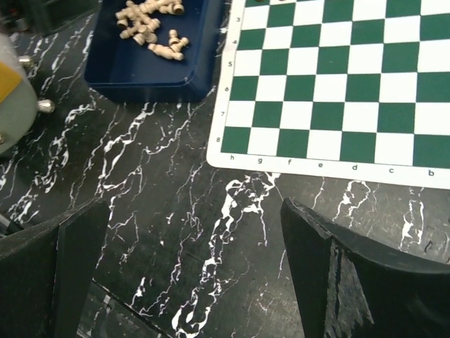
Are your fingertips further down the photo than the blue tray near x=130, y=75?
Yes
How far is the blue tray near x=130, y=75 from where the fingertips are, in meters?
Around 0.410 m
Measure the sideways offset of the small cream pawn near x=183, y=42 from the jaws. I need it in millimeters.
Left by 25 mm
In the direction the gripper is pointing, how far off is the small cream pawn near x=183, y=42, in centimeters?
Around 36.6 cm
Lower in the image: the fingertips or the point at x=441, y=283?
The point at x=441, y=283
